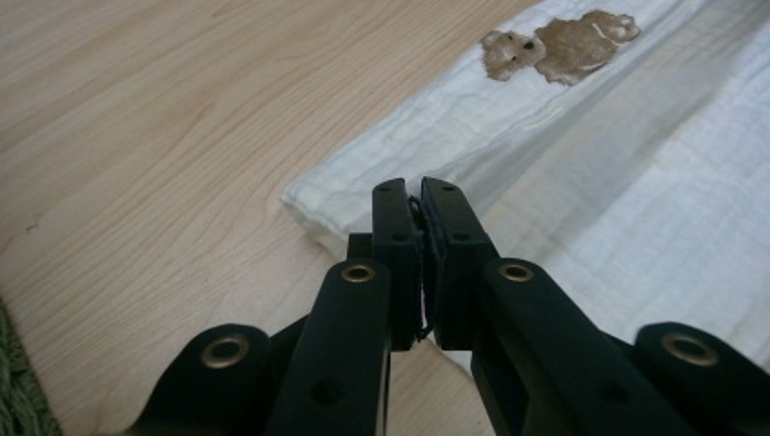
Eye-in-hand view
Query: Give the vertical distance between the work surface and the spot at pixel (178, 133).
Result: 0.000 m
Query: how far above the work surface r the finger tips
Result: 0.060 m
